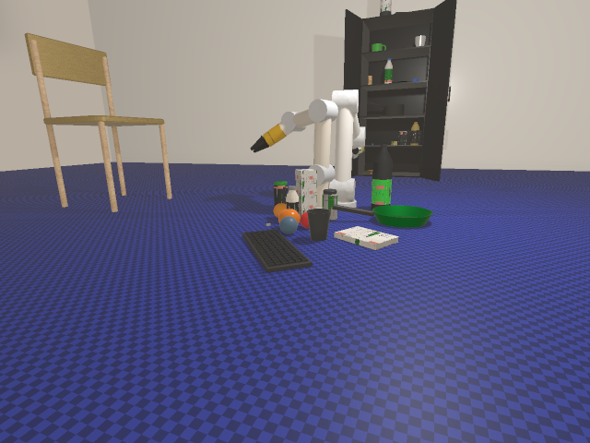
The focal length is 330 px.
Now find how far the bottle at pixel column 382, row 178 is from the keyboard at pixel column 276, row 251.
0.73 metres
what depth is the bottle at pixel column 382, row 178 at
1.48 metres
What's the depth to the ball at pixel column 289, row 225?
1.17 metres
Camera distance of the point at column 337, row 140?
1.59 metres
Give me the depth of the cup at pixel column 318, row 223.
1.10 metres
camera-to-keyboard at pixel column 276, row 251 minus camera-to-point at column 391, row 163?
-0.49 metres
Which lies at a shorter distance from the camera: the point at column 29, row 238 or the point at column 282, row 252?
The point at column 282, row 252
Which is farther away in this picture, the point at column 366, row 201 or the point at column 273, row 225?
The point at column 366, row 201
